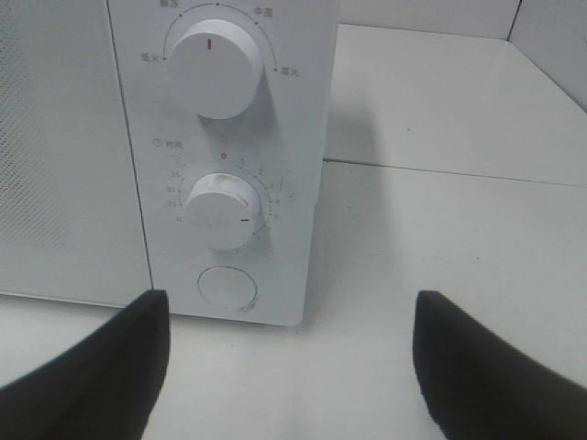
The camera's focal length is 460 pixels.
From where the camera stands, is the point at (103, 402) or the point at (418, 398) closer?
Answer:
The point at (103, 402).
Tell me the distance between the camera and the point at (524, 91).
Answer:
76.0 cm.
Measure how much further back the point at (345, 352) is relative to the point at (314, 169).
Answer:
7.4 cm.
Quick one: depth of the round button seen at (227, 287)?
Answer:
27.8 cm.
